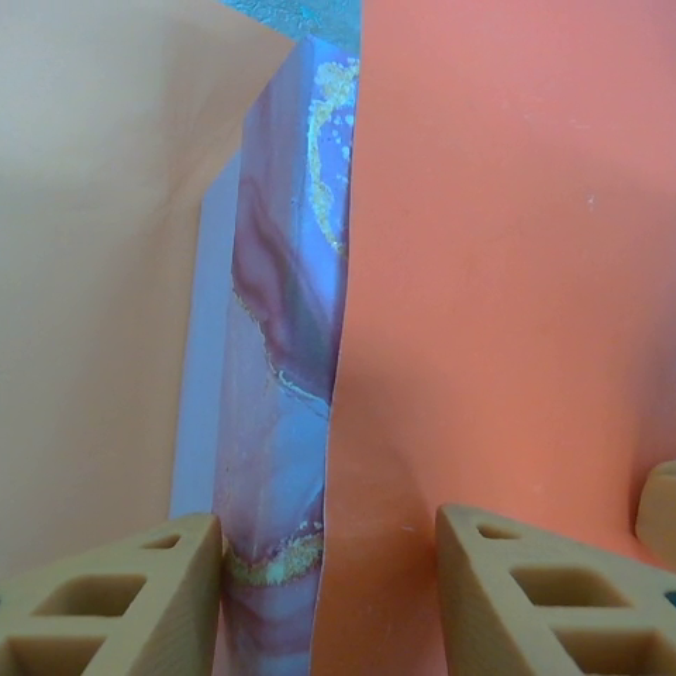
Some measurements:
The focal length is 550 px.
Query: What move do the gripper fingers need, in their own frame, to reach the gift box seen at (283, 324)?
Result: Shift 0.6 cm to the left, 3.6 cm up and 0.8 cm forward.
